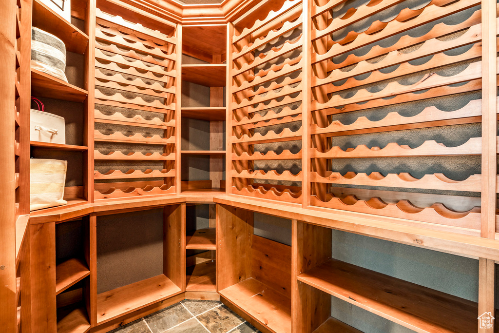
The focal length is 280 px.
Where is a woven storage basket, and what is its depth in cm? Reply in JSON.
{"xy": [47, 54], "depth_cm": 157.8}
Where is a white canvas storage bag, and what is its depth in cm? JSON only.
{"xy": [47, 183], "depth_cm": 158.4}
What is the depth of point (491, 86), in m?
1.085
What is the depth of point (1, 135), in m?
0.829
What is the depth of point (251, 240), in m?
2.323
